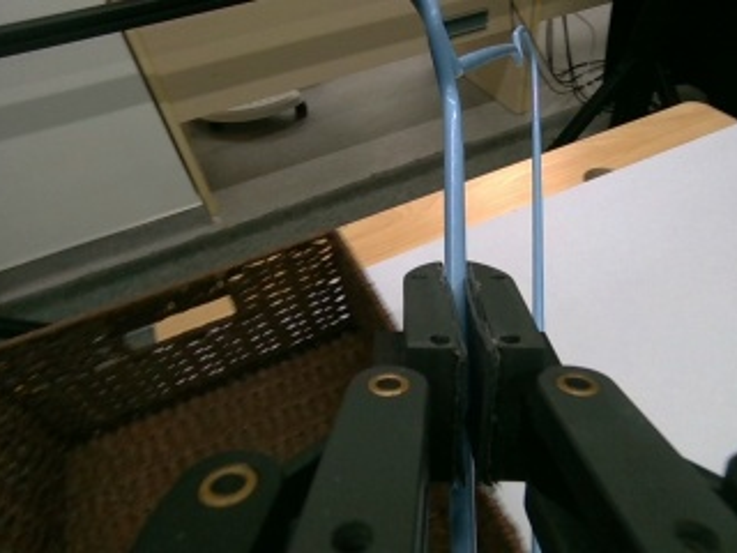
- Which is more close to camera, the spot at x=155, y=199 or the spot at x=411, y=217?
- the spot at x=411, y=217
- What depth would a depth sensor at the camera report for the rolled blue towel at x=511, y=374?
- This image doesn't seem to have a rolled blue towel in it.
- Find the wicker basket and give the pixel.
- x=97, y=390
